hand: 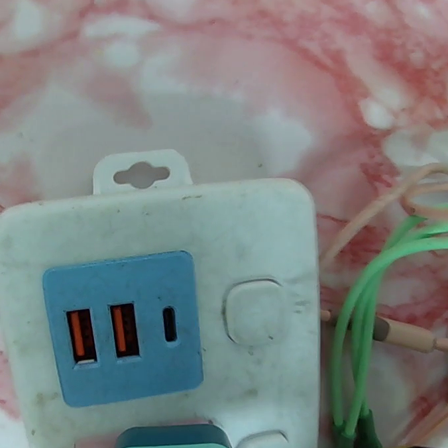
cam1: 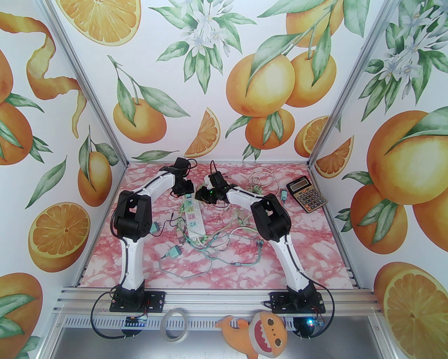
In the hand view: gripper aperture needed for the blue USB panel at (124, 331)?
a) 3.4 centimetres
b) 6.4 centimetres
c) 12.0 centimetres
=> a
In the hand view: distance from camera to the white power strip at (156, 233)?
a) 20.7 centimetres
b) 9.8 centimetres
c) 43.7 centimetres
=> b
